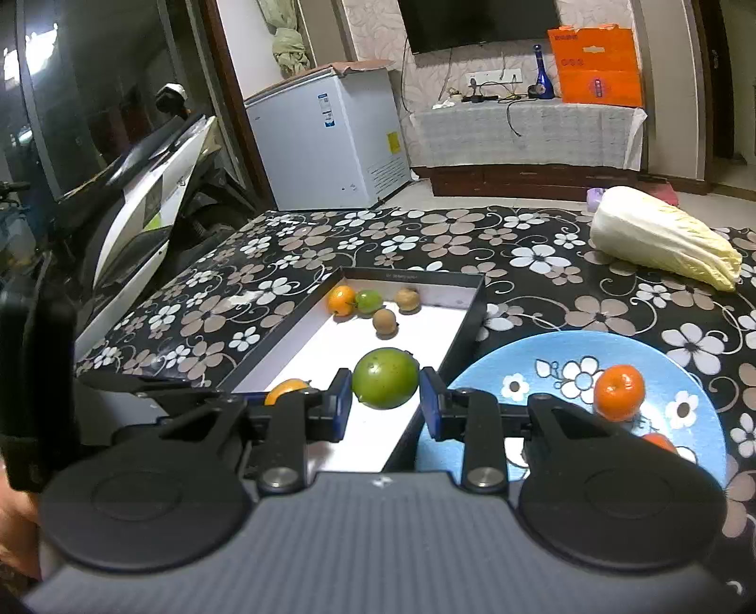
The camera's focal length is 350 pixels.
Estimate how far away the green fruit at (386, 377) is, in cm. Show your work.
Actual size ≈ 2.6 cm
Opposite edges: (386, 347), (386, 409)
Apparent size = 409 - 347 = 62 px
Depth = focal length · actual size / apparent size = 350 · 2.6 / 62 = 14.7 cm
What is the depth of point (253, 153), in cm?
217.2
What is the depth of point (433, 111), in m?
1.684
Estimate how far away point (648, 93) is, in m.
1.272
